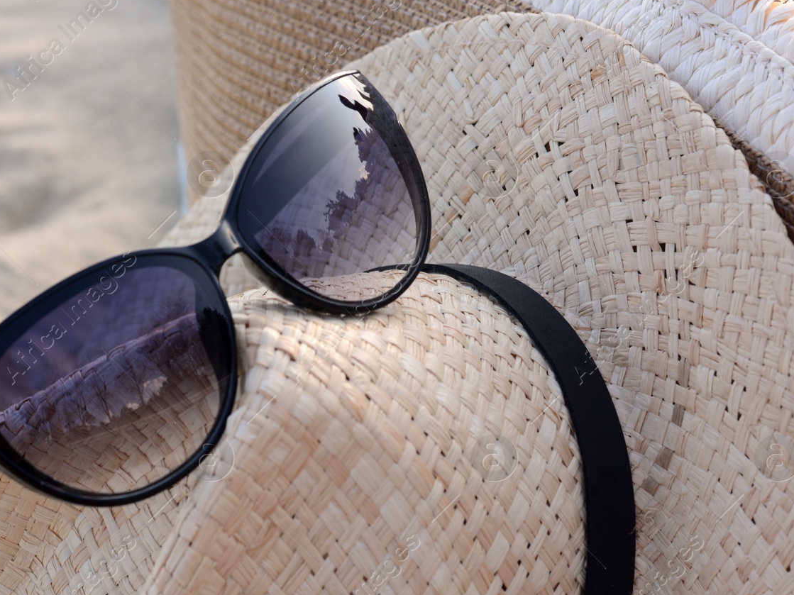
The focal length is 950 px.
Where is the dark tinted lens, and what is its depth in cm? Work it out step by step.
Position in the image: (116, 379)
Opposite edges: (20, 454), (220, 297)
Size in the image = √((220 - 20)² + (454 - 297)²) = 254 px
True size ≈ 5.8 cm
Depth = focal length · true size / size in the image = 950 · 5.8 / 254 = 21.7 cm
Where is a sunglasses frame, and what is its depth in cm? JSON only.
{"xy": [196, 265], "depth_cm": 22.4}
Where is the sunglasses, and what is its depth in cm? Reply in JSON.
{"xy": [169, 316], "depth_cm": 21.8}
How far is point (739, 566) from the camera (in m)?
0.230
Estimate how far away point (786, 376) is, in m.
0.230
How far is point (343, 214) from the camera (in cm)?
25.5
